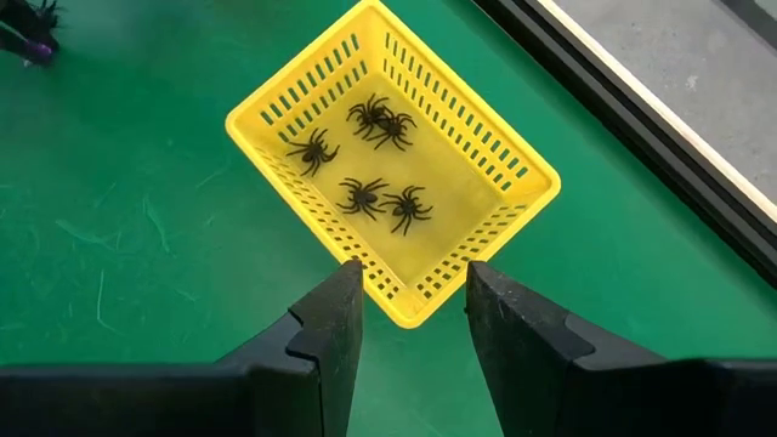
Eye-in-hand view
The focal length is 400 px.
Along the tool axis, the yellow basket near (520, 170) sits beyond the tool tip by five inches.
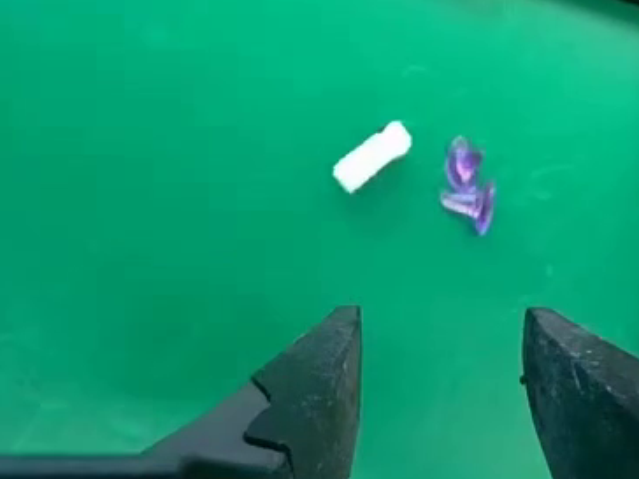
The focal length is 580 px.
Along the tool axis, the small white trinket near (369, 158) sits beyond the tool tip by five inches.
